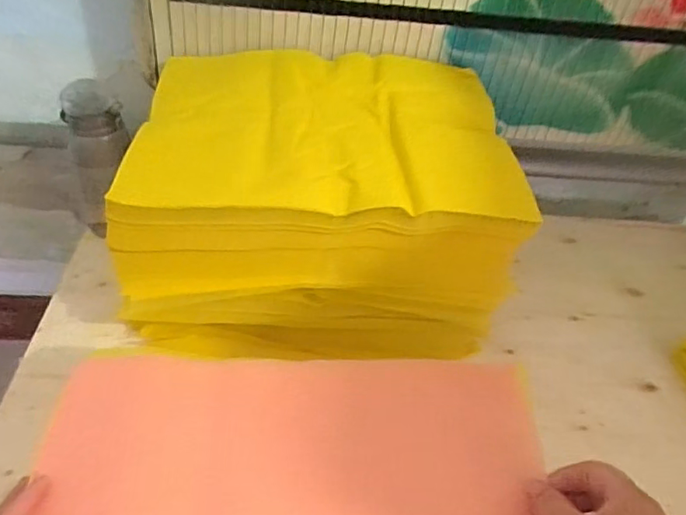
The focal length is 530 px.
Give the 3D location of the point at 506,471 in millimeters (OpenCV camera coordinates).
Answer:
(113, 149, 379)

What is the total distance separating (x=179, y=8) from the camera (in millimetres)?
597

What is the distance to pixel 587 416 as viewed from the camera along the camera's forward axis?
552mm

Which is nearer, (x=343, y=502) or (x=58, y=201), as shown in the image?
(x=343, y=502)

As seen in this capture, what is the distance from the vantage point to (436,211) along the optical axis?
1.439ft

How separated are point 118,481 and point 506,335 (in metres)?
0.445

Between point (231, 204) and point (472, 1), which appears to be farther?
point (472, 1)

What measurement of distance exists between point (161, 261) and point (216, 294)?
0.062 meters

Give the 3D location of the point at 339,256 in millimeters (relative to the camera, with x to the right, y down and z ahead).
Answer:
(-3, -1, 473)

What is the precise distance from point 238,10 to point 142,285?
1.115 ft

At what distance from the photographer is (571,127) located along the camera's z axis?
0.732 m

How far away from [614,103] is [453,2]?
265 millimetres

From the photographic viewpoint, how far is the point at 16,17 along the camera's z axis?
68.9 centimetres

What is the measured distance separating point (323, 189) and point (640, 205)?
72.0 centimetres

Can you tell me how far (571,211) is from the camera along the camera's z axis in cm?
93.3

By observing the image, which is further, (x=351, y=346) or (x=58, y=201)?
(x=58, y=201)

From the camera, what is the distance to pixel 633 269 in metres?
0.756

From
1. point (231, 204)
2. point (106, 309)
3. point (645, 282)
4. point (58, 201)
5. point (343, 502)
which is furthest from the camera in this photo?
point (58, 201)

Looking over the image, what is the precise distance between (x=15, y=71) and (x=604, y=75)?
782 millimetres

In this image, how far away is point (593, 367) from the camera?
1.973 feet

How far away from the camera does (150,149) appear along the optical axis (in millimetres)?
457

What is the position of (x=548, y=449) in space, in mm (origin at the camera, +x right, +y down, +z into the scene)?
(196, 184, 522)

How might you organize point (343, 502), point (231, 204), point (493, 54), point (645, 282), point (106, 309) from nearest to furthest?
point (343, 502) → point (231, 204) → point (106, 309) → point (493, 54) → point (645, 282)
